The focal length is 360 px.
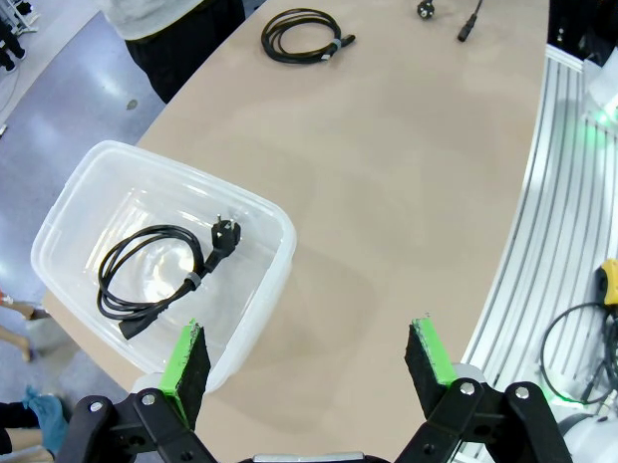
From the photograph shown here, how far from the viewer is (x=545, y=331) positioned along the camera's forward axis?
511mm

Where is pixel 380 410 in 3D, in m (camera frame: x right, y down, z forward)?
(0.083, 0.207, 0.377)

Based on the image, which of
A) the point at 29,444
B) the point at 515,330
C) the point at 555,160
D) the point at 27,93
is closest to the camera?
the point at 515,330

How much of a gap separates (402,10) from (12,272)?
7.465ft

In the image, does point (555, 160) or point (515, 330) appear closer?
point (515, 330)

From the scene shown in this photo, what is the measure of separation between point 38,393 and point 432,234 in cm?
192.8

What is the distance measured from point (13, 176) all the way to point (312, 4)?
240.7cm

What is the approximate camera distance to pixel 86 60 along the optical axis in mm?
2223

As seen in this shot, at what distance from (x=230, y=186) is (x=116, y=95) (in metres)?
2.133

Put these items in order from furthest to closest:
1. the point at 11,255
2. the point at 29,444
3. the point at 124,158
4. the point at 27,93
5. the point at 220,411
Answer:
1. the point at 27,93
2. the point at 11,255
3. the point at 29,444
4. the point at 124,158
5. the point at 220,411

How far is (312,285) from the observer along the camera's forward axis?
0.444 metres

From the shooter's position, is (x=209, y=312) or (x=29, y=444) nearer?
(x=209, y=312)

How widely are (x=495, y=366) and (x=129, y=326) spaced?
0.537m

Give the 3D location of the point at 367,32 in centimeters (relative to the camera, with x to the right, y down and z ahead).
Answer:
(11.0, -37.7, 60.8)

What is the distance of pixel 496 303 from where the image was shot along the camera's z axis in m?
0.544

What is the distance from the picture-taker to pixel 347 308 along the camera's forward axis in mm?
428

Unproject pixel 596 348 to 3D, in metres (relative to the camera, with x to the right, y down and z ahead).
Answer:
(0.517, 0.208, 0.476)

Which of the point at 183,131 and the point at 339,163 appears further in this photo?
the point at 183,131

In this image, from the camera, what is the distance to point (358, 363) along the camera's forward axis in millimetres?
401

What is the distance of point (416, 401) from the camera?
375 mm

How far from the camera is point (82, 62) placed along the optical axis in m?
2.226

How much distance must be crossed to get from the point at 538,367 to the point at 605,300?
0.175 m

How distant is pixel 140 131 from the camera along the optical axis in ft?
5.939
